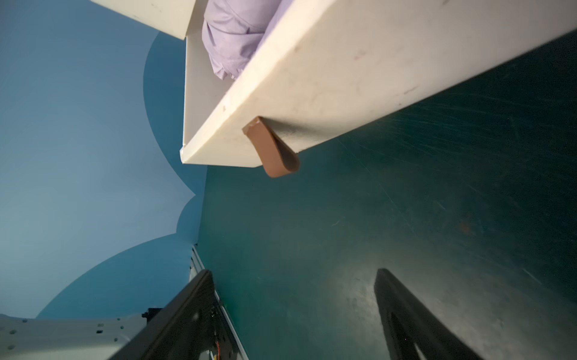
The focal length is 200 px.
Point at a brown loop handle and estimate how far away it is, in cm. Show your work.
Position in the image: (281, 163)
Opposite edges: (245, 125), (290, 172)
Span in pixels = sqrt((290 - 245)^2 + (172 - 125)^2) = 65 px
True span ≈ 3.7 cm
Distance from the camera = focal length * true span / span in pixels = 200 * 3.7 / 65 = 11.4 cm
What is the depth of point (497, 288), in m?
0.12
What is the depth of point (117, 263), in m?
0.59
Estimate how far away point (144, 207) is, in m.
0.62
